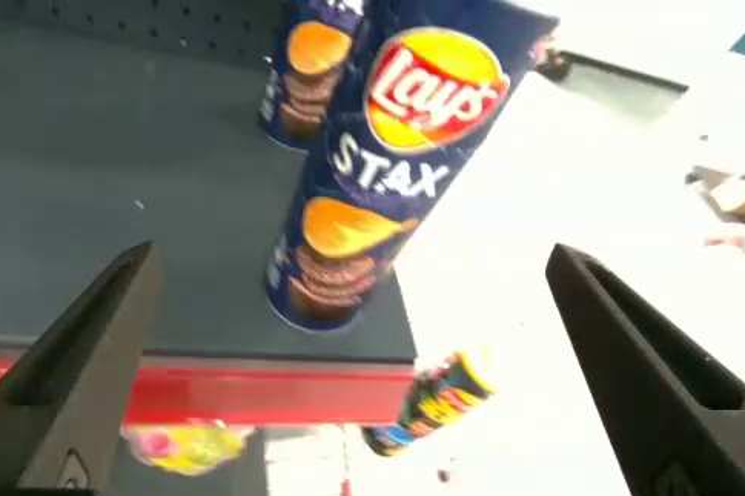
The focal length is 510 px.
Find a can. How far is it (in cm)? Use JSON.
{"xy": [443, 56], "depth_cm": 16.3}
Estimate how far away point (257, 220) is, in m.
0.33
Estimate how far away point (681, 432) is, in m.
0.08
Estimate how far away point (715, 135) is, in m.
3.16
